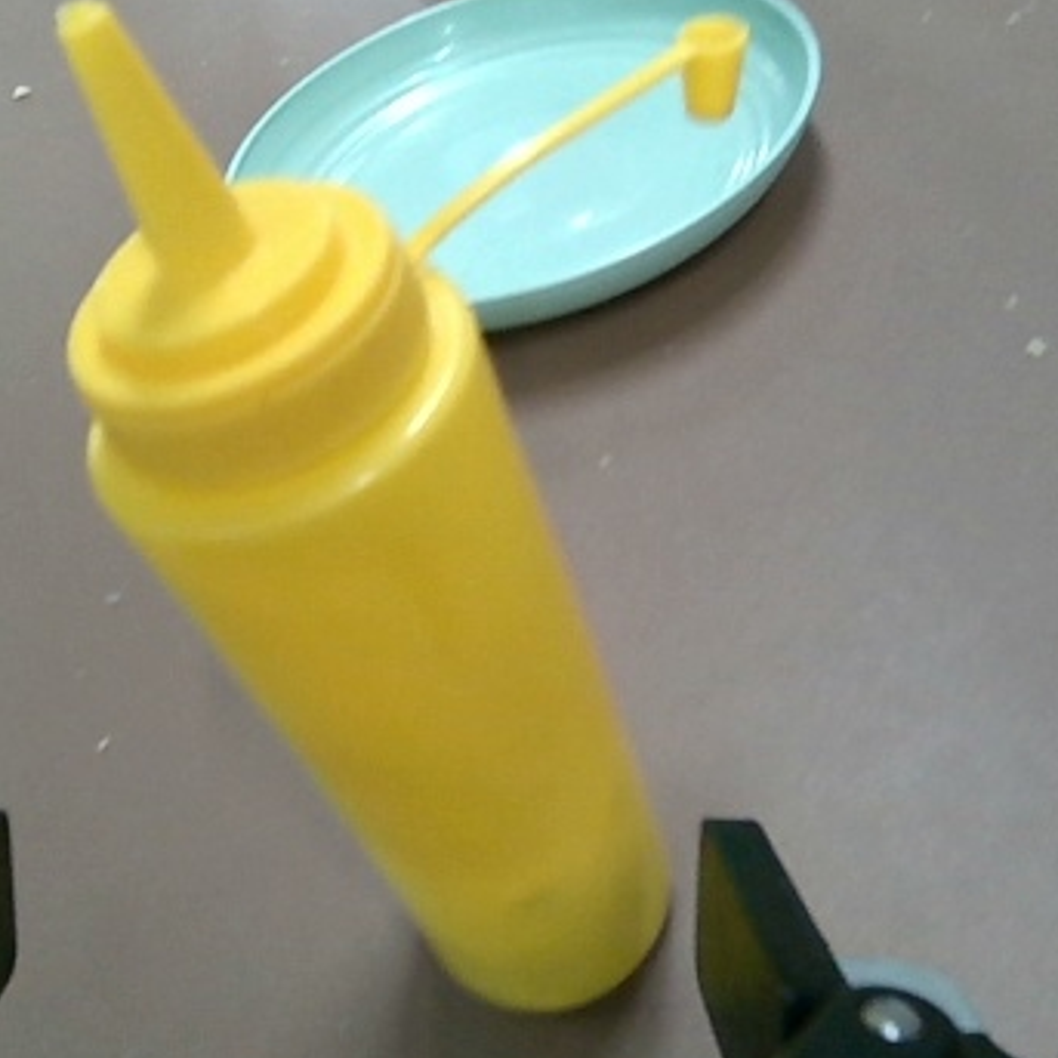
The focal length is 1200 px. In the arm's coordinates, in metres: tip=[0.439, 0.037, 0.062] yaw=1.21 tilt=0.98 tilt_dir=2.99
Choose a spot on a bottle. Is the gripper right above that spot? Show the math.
Bottle: pixel (350, 590)
Spot straight below the gripper: (367, 846)
Error right in the picture: about 0.017 m
Error up in the picture: about 0.000 m
Picture right, in the arm's axes = (cos(yaw), sin(yaw)) = (cos(1.21), sin(1.21)) = (0.353, 0.936)
Picture up, in the arm's axes = (-sin(yaw), cos(yaw)) = (-0.936, 0.353)
Move = error right * picture right + error up * picture up = 0.017 * (0.353, 0.936) + 0.000 * (-0.936, 0.353) = (0.006, 0.016) m
Target = tip + move = (0.439, 0.037) + (0.006, 0.016) = (0.445, 0.053) m
Length of the move = sqrt(0.006^2 + 0.016^2) = 0.017 m
Lined up (within 0.02 m)? 0.017 < 0.02, so yes
